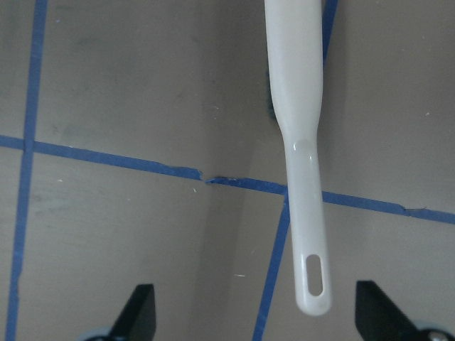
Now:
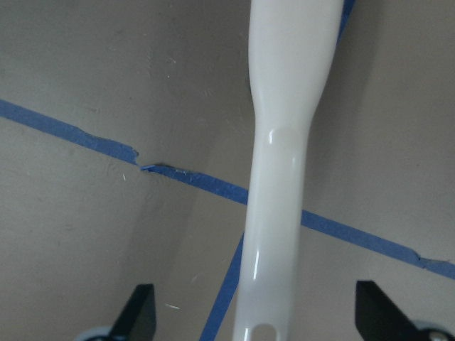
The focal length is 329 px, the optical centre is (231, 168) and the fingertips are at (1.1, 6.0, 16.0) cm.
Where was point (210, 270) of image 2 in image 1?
[262, 244]
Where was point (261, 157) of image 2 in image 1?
[292, 160]
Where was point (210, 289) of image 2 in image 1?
[264, 258]
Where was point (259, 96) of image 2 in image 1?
[283, 122]
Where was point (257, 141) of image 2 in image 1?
[286, 152]
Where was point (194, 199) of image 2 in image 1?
[243, 196]
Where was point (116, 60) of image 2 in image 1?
[179, 114]
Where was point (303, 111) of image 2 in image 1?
[311, 128]
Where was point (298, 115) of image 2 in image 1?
[308, 131]
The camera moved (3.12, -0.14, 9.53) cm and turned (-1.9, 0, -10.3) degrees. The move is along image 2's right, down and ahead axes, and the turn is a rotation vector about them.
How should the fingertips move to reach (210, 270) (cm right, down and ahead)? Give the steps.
Same point in image 1: (262, 244)
Lens distortion: small
Without the rotation = (262, 244) rotated by (1.9, 0, 10.3) degrees = (249, 237)
Disparity in x = 249 - 210 = 39 px
Pixels from centre = 249 - 231 = 18 px
Depth = (focal length * move right - pixels from centre * move ahead) / disparity = (329 * 3.12 - 18 * 9.53) / 39 = (1026.48 - 171.54) / 39 = 854.94 / 39 = 21.9 cm
Right of the camera = (x - centre x) * depth / focal length = (210 - 231) * 21.9 / 329 = -1.4 cm
Down from the camera = (y - centre y) * depth / focal length = (270 - 168) * 21.9 / 329 = 6.8 cm
Offset = (right, down, depth) - fingertips = (-1.4, 6.8, 21.9) - (1.1, 6.0, 16.0) = (-2.5, 0.8, 5.9) cm
Between the fingers? no
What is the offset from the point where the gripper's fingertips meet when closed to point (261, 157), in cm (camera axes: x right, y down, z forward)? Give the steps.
Same point in image 1: (292, 160)
Lens distortion: small
Without the rotation = (292, 160) rotated by (1.9, 0, 10.3) degrees = (293, 160)
Disparity in x = 293 - 261 = 32 px
Pixels from centre = 293 - 231 = 62 px
Depth = (focal length * move right - pixels from centre * move ahead) / disparity = (329 * 3.12 - 62 * 9.53) / 32 = (1026.48 - 590.86) / 32 = 435.62 / 32 = 13.6 cm
Right of the camera = (x - centre x) * depth / focal length = (261 - 231) * 13.6 / 329 = 1.2 cm
Down from the camera = (y - centre y) * depth / focal length = (157 - 168) * 13.6 / 329 = -0.5 cm
Offset = (right, down, depth) - fingertips = (1.2, -0.5, 13.6) - (1.1, 6.0, 16.0) = (0.1, -6.5, -2.4) cm
Between the fingers? no
